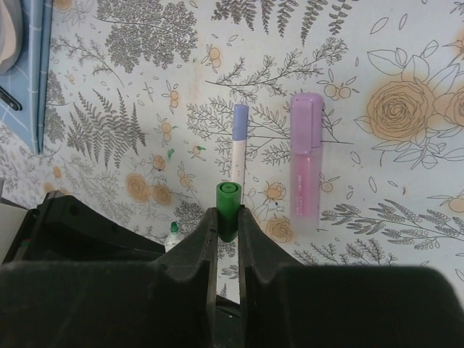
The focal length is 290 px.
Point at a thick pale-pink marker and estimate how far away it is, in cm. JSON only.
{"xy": [307, 104], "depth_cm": 20.6}
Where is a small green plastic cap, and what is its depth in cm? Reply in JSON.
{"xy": [228, 192], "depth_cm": 13.3}
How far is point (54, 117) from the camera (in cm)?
39.6
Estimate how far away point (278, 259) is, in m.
0.08
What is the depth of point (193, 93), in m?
0.27
